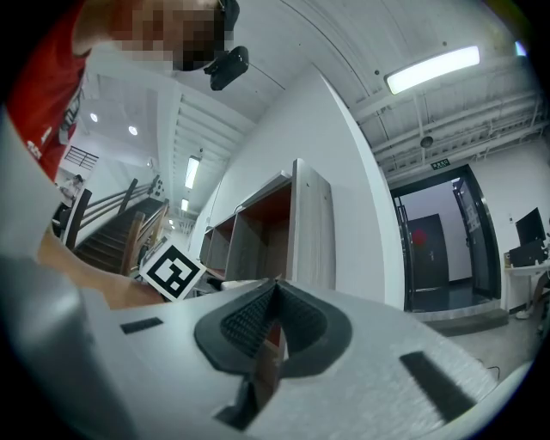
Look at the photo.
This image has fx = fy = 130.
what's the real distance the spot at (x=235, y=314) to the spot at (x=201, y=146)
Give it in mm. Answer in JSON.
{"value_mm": 2783}
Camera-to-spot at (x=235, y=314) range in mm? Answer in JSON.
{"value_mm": 60}
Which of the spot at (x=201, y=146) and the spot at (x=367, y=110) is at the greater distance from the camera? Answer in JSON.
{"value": "spot at (x=201, y=146)"}
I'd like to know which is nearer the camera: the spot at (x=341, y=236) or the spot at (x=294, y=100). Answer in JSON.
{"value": "spot at (x=341, y=236)"}
